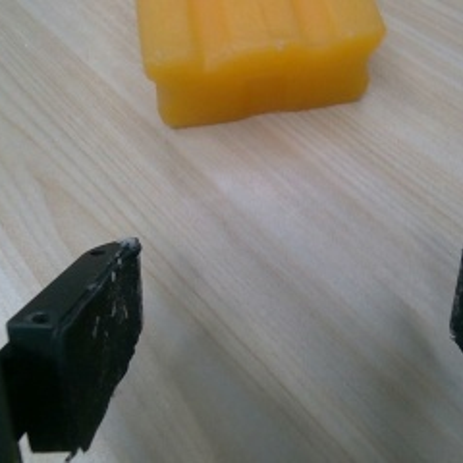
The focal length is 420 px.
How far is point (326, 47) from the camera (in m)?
0.12
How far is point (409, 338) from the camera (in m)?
0.12
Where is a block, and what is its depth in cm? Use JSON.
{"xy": [261, 56], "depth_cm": 12.1}
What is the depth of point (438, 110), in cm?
14.8
